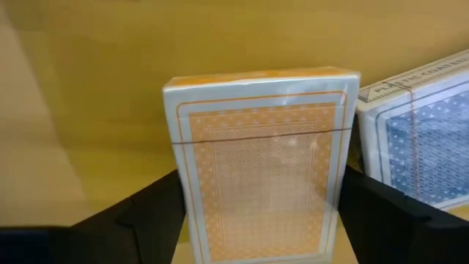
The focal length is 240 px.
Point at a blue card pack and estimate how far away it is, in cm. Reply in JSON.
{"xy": [418, 139], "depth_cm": 9.1}
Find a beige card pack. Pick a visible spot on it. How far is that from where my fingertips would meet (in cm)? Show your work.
Where the fingertips would meet: at (258, 175), depth ≈ 11.0 cm
Beige card pack: at (261, 161), depth ≈ 8.4 cm
Ahead = object depth - fingertip depth = 8.4 - 11.0 = -2.6 cm
Right of the fingertips ≈ -0.1 cm
Down from the fingertips ≈ -0.9 cm
Straight-line distance = √(ahead² + right² + down²) = √((-2.6)² + (-0.1)² + (-0.9)²) = 2.8 cm
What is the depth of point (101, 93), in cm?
9.6
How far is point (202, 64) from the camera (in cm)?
9.4
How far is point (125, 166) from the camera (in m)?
0.110
